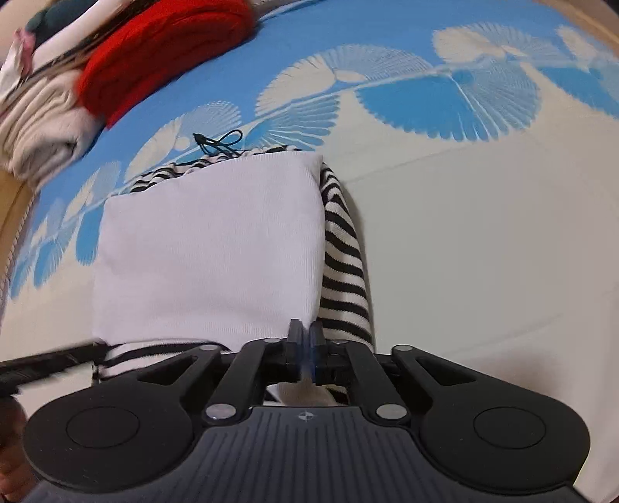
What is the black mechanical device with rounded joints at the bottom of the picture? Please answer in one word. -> Gripper
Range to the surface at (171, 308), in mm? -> About 185 mm
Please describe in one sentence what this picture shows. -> A folded white fabric item with black-and-white striped parts lies on a patterned cloth, with a robotic device in the foreground and other folded textiles at the upper left.
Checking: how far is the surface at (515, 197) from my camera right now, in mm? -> About 211 mm
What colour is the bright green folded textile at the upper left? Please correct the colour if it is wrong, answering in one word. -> Red
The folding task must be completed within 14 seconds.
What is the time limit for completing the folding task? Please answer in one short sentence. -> The time limit is 14 seconds.
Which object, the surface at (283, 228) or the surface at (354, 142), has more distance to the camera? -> The surface at (354, 142)
